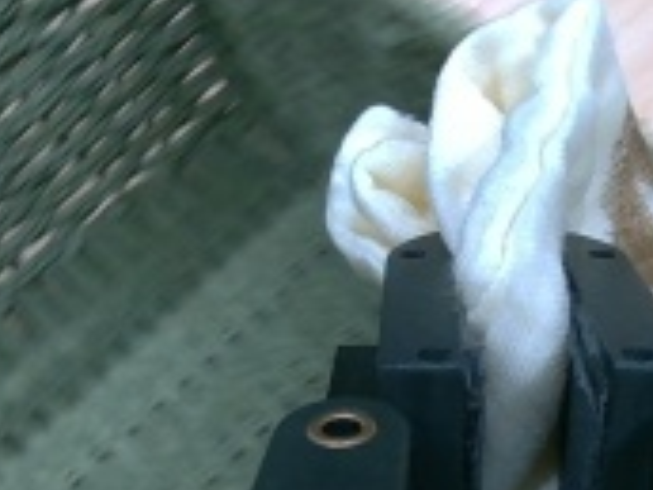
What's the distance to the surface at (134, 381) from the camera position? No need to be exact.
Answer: 0.25 m
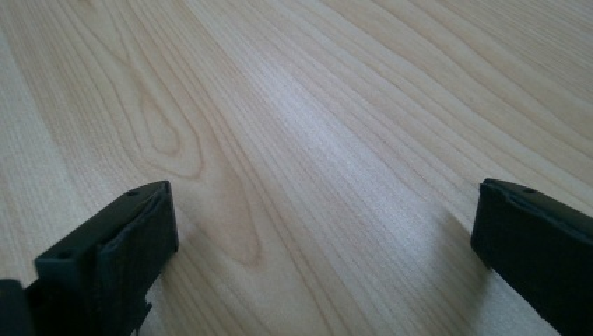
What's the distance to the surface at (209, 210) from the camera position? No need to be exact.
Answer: 0.10 m
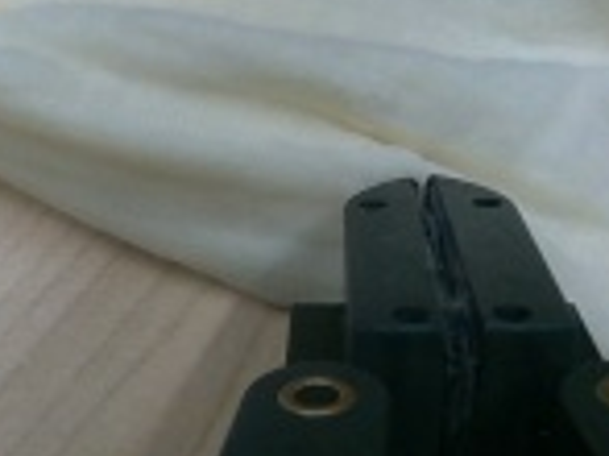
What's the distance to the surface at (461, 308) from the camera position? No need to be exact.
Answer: 0.08 m
